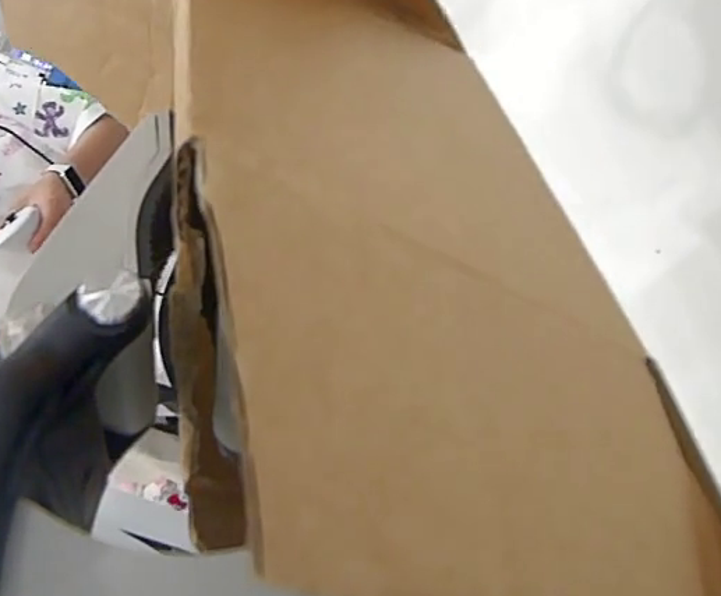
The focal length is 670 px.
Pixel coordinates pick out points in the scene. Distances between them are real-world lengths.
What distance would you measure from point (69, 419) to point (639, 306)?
9.52 inches

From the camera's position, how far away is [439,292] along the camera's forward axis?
0.09 m

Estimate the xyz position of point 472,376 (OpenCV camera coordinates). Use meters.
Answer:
(0.012, 0.008, 0.084)

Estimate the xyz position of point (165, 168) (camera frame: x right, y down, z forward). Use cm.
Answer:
(-3.0, -1.9, 9.9)

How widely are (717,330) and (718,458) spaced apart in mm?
40

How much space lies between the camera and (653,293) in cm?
27.3

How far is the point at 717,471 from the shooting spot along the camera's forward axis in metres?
0.24

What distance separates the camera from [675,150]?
271 millimetres

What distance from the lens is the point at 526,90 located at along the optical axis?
0.35 m

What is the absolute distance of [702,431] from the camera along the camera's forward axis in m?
0.25

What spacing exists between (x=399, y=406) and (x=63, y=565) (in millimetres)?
35

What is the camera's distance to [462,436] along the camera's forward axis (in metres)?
0.08

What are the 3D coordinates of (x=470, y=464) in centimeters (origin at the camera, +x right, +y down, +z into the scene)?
(1.1, 1.6, 7.6)

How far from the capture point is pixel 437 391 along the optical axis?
0.257 feet

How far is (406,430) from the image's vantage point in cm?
7.3

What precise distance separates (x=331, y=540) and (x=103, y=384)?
33mm
